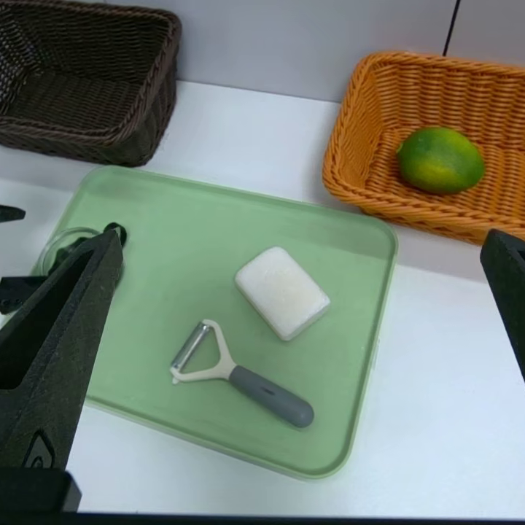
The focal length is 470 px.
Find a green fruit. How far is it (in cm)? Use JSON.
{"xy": [440, 159], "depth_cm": 45.5}
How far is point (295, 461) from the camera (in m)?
0.416
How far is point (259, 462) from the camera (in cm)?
41.3
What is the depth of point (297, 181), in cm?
55.6
